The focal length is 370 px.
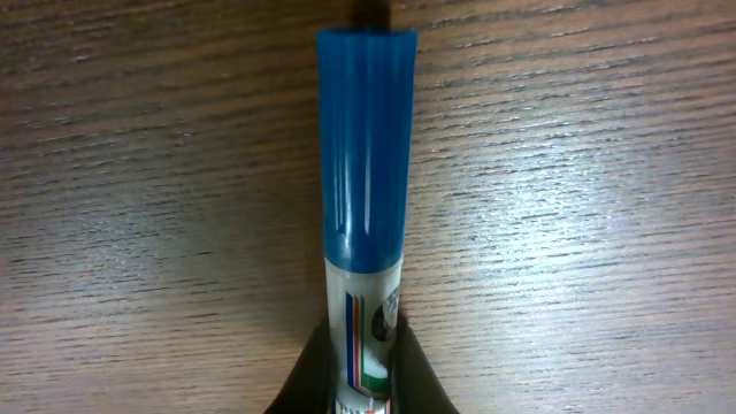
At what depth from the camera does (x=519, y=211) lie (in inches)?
3.04

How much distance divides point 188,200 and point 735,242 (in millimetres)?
118

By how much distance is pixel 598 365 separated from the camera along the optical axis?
0.103m

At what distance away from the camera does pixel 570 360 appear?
10.2 cm

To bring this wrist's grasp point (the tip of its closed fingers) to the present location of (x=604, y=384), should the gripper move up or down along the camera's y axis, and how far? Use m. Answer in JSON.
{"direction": "down", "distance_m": 0.017}

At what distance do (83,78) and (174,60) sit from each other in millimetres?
17

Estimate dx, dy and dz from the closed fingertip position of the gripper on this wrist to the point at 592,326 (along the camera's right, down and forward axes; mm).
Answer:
(59, -4, 0)

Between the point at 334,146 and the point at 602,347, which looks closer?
the point at 334,146

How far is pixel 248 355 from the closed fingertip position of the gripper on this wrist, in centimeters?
3.3

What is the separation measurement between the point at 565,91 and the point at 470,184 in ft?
0.076

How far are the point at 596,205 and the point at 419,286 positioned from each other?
0.042 meters

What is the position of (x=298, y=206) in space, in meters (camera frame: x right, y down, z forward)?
(-0.014, 0.000, 0.077)

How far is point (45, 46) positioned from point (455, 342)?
10.6 cm

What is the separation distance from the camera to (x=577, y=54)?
0.062 metres

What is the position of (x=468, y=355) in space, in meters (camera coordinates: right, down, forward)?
(0.028, 0.041, 0.101)

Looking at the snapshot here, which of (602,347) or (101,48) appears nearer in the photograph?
(101,48)

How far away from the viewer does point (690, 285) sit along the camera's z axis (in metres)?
0.088

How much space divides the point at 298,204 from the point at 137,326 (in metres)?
0.058

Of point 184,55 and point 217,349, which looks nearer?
point 184,55

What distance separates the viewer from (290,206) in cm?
7.7

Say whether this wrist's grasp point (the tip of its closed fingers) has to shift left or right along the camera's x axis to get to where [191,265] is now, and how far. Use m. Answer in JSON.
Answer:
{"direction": "left", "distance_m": 0.039}

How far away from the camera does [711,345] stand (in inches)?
3.88

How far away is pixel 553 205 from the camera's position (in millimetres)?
77

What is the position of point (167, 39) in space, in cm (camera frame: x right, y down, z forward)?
(-3.2, -2.7, 6.0)

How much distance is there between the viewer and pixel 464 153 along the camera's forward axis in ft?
0.233
